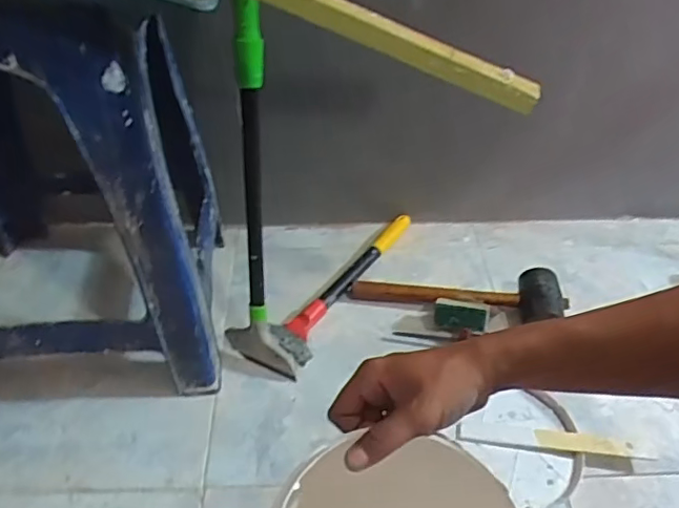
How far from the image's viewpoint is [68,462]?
65.0cm

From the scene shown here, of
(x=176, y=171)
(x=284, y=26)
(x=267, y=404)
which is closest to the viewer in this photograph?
(x=284, y=26)

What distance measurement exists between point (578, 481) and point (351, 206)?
0.56 metres

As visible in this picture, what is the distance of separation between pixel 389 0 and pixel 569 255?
20.34 inches

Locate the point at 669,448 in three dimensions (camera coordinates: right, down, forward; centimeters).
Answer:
(39.3, 23.3, 70.0)

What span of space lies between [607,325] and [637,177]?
598 millimetres

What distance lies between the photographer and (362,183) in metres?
1.00

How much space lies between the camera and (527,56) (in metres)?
0.75

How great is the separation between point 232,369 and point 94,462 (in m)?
0.19

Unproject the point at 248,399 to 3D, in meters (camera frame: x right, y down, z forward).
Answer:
(-0.112, 0.180, 0.724)

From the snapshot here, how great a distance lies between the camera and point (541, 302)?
2.552 feet

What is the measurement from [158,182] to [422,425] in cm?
33.3

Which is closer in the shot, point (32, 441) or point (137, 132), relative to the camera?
point (137, 132)

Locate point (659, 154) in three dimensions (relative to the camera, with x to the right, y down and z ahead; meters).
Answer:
(0.509, -0.158, 0.932)

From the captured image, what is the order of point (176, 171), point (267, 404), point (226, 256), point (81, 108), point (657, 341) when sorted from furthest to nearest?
point (226, 256)
point (176, 171)
point (267, 404)
point (81, 108)
point (657, 341)

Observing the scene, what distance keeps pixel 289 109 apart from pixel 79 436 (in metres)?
0.54

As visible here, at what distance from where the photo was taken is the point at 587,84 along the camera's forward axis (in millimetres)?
821

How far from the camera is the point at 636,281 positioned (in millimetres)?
886

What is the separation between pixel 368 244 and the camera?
3.067 ft

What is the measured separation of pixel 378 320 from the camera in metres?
0.82

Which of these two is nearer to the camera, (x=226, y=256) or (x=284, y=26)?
(x=284, y=26)

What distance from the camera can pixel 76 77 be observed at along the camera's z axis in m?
0.48

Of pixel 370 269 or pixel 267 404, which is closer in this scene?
pixel 267 404
